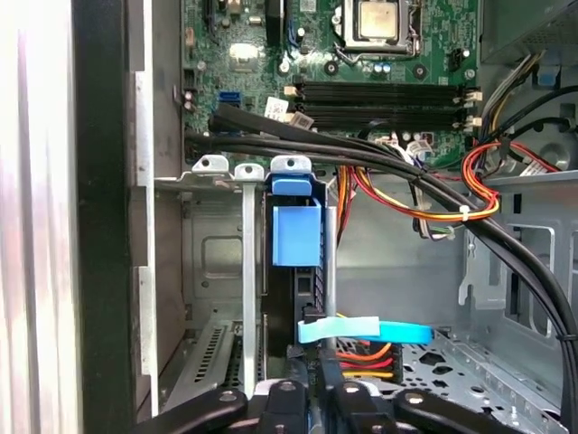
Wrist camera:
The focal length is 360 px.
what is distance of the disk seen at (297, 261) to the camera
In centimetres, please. 15.6 cm
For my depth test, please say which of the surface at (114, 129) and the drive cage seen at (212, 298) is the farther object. The drive cage seen at (212, 298)
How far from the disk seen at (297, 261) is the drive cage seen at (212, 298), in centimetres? 17.4 cm
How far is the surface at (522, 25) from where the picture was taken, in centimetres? 26.1 cm
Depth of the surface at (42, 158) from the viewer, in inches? 11.7 in
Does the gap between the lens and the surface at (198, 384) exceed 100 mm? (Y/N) Y
